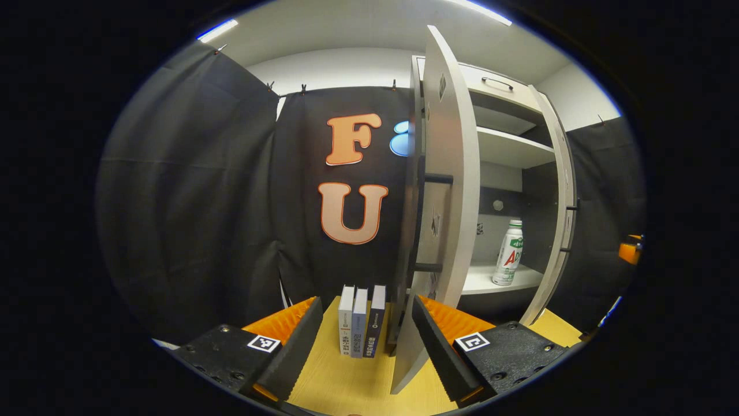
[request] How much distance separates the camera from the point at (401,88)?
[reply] 81.6 cm or so.
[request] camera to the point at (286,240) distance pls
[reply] Looks like 82.4 cm.
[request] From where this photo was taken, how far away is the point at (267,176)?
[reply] The depth is 76.8 cm.
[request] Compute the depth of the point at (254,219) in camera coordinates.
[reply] Its depth is about 70.0 cm.
